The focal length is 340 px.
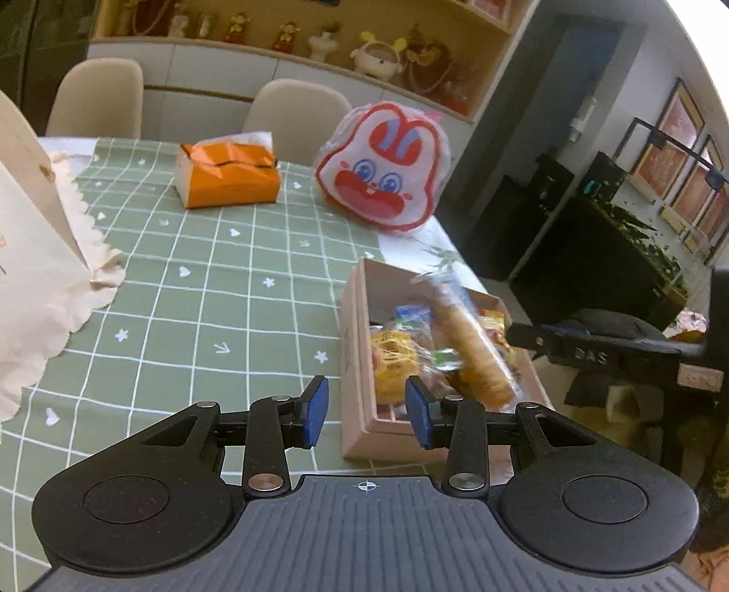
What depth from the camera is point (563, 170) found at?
1.921 metres

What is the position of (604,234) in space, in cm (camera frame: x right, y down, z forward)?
(148.7, -41.1, 170.5)

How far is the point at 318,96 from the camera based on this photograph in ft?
3.507

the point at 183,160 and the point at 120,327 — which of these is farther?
the point at 183,160

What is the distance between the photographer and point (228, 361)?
0.955 ft

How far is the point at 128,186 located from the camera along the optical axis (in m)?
0.419

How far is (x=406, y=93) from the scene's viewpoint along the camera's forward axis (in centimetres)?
119.4

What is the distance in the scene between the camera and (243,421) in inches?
3.49

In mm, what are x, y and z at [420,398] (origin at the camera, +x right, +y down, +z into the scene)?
(20, 35, 118)

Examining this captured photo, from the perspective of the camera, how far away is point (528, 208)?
209.2cm

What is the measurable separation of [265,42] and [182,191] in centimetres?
119.6

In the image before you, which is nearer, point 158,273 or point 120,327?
point 120,327

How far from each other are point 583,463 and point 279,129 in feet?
4.089

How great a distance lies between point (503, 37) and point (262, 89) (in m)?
1.047

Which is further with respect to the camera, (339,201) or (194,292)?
(339,201)

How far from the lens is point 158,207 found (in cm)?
40.7

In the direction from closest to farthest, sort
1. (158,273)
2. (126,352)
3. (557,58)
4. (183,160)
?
(126,352), (158,273), (183,160), (557,58)

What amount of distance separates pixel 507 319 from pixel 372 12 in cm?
148.0

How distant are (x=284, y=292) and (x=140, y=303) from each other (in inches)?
6.50

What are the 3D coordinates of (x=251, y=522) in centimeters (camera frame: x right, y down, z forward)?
(-2.0, 3.9, 4.8)

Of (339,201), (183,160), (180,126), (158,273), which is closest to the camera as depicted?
(158,273)

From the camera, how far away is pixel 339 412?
0.298 meters

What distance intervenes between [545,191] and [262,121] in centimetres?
189.1
